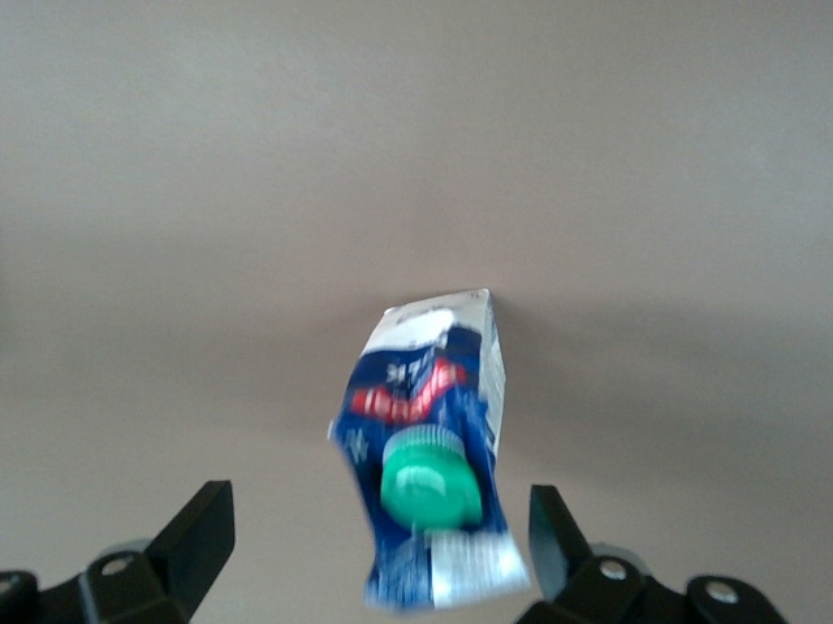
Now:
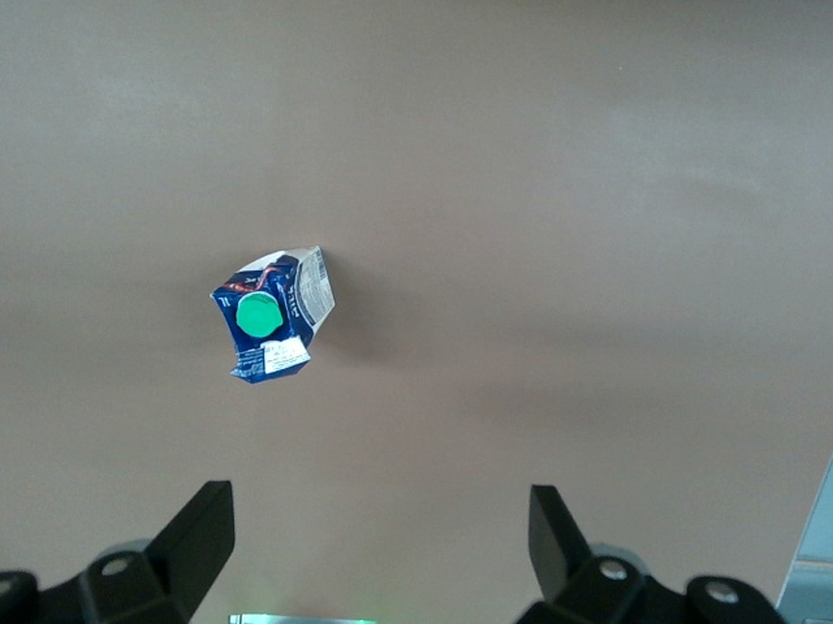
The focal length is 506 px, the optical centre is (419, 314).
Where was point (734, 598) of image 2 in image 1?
on the gripper
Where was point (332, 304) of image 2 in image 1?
[504, 380]
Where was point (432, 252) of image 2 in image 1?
[674, 306]
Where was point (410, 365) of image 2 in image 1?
[616, 479]
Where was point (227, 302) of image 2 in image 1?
[360, 450]
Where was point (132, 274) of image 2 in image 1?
[211, 320]
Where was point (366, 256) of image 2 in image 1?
[562, 308]
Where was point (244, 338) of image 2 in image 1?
[391, 528]
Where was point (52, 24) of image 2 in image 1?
out of view
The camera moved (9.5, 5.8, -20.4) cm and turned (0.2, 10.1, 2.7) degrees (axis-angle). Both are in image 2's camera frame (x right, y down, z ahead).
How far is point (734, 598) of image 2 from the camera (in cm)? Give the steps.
In image 1: it moves with the camera, so can't triangulate
Depth: about 9.3 cm
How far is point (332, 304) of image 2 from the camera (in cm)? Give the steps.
In image 1: (504, 380)
Lens distortion: small
With the camera's turn undone = (504, 380) rotated by (-0.2, -10.1, -2.7) degrees = (417, 379)
Parallax in x = 417 - 332 = 85 px
Pixels from centre = 417 - 419 = -2 px
Depth = (focal length * move right - pixels from centre * move ahead) / parallax = (506 * 9.5 - (-2) * (-20.4)) / 85 = (4807 - 40.8) / 85 = 4766.2 / 85 = 56.1 cm
